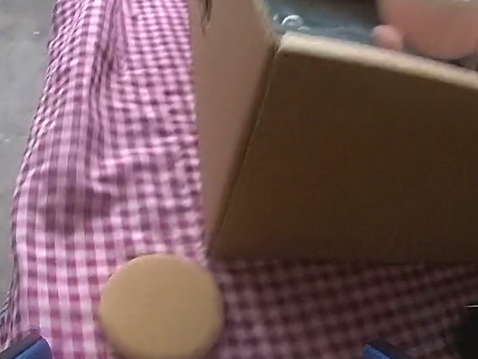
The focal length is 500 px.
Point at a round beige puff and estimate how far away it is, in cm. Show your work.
Position in the image: (159, 305)
Edges: (97, 311), (222, 311)
Span in pixels = 222 - 97 = 125 px
Real span ≈ 4.7 cm
Distance from the camera = focal length · real span / span in pixels = 500 · 4.7 / 125 = 18.8 cm
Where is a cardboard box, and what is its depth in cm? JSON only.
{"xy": [334, 151], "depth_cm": 15.6}
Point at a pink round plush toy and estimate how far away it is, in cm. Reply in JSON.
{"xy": [433, 5], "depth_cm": 28.8}
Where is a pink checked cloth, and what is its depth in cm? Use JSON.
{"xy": [108, 178], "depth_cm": 22.0}
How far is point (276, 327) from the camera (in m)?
0.20
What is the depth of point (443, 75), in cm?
13.0
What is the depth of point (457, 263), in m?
0.23
